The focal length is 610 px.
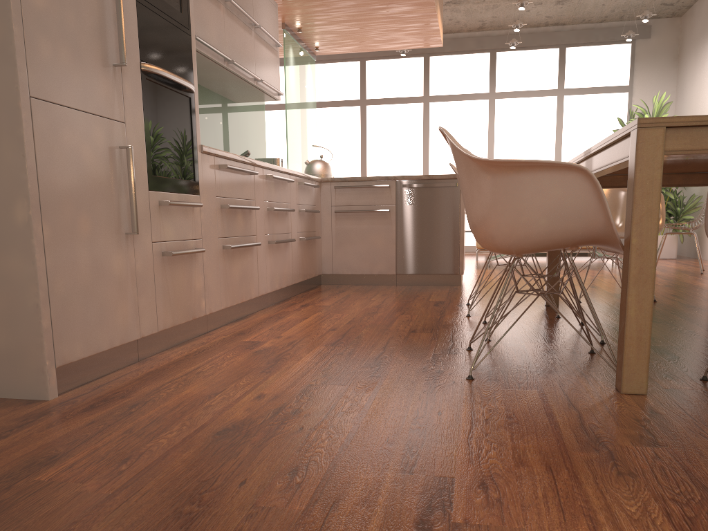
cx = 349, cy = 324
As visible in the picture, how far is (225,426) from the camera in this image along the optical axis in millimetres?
1613

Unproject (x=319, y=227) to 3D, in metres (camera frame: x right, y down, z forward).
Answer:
(-0.25, -0.82, 5.10)

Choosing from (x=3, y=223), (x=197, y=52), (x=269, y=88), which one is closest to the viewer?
(x=3, y=223)

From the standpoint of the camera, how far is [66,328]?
1.94 meters

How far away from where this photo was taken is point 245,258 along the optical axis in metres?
3.46

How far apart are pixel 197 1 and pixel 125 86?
1613mm

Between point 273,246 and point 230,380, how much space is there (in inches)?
78.3

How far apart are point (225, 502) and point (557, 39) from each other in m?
9.82

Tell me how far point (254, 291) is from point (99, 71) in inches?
66.6

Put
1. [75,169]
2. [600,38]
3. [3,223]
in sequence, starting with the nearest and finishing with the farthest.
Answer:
1. [3,223]
2. [75,169]
3. [600,38]

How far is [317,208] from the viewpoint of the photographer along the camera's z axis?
5047 mm

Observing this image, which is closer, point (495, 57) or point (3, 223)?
point (3, 223)

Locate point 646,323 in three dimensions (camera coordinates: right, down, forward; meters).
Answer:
(0.88, 0.00, 1.82)

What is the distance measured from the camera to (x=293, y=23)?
6471 mm

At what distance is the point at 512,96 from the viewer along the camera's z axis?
9447 mm

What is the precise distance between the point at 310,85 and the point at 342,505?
284 inches

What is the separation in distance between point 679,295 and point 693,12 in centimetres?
626

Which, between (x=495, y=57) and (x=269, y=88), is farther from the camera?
(x=495, y=57)

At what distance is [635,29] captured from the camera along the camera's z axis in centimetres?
894

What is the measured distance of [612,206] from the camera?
4.30m

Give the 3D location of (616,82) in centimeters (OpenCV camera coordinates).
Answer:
(400, -362, 913)

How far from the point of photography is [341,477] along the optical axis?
50.6 inches

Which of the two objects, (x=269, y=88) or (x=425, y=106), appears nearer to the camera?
(x=269, y=88)
